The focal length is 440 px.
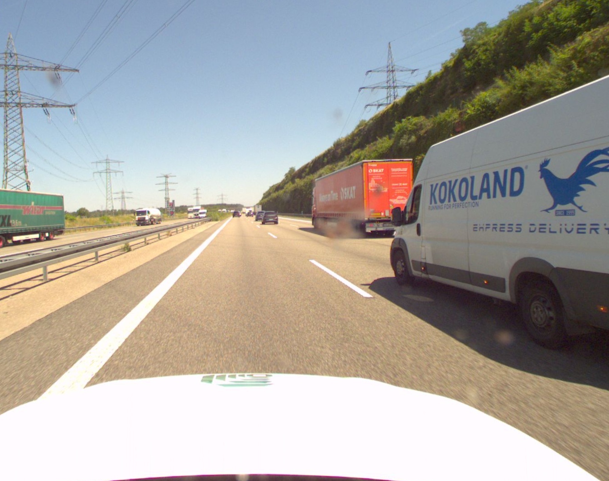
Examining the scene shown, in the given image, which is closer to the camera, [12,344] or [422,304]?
[12,344]

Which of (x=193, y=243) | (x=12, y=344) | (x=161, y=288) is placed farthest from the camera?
(x=193, y=243)

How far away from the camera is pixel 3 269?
7.43m

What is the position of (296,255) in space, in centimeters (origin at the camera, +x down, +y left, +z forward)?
(48, 40, 1518)

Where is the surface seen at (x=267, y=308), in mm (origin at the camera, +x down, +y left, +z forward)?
(1040, 628, 6913)

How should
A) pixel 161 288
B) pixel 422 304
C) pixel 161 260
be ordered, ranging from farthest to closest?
pixel 161 260
pixel 161 288
pixel 422 304

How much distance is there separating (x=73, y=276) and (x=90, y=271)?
0.87 m

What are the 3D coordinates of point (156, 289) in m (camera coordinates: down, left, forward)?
(0.96, 2.96, 8.40)

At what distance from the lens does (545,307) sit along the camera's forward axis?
5276mm

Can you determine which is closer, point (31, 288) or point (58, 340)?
point (58, 340)

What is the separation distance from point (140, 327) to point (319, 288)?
403 cm

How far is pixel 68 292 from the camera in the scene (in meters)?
8.13

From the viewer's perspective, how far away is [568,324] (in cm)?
518

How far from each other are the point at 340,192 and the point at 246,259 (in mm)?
15004

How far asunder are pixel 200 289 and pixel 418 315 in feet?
13.3

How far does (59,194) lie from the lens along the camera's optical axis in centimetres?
3647

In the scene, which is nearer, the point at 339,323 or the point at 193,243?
the point at 339,323

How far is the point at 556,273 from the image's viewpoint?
16.4 feet

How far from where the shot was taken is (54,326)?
5.53 m

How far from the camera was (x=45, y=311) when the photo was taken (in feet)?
21.0

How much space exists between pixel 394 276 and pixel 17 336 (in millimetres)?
7662

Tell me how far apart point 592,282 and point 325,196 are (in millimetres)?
28647

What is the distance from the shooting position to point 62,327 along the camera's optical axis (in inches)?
216
